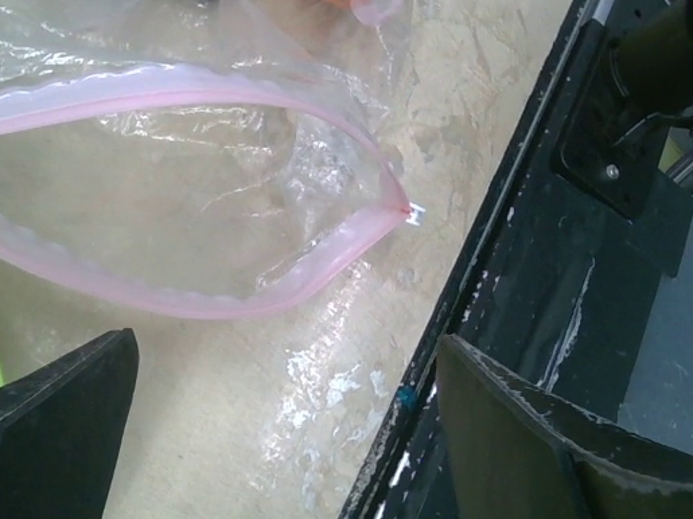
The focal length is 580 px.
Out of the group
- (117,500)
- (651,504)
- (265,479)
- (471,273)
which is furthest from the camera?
(471,273)

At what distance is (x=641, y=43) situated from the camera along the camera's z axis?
37.0 centimetres

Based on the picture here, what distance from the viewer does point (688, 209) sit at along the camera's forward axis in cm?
40.4

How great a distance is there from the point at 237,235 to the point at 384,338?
92 millimetres

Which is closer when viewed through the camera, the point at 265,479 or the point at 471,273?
the point at 265,479

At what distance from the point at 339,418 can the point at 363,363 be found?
0.098ft

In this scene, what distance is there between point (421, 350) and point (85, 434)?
0.715ft

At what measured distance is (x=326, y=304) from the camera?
11.54 inches

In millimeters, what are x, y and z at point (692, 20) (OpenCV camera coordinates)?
(195, -135, 335)

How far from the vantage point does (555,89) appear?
1.266 ft

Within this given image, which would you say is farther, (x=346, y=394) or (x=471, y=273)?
(x=471, y=273)

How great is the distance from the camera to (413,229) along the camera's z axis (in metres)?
0.323

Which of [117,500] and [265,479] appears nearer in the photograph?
[117,500]

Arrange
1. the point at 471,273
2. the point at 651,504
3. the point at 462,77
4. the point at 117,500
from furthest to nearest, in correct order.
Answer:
1. the point at 462,77
2. the point at 471,273
3. the point at 117,500
4. the point at 651,504

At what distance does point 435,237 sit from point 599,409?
0.136 meters

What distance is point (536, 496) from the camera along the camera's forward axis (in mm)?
84

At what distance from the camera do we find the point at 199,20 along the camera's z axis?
29.6 centimetres

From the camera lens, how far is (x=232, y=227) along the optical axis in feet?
0.922

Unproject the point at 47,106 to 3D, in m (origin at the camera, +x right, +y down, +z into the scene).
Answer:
(-0.075, -0.038, 0.140)

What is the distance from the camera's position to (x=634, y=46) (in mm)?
376

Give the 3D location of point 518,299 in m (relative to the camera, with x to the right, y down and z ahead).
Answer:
(0.097, 0.023, 0.337)

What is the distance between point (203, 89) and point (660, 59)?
0.313 metres

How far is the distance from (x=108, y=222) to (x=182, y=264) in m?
0.038
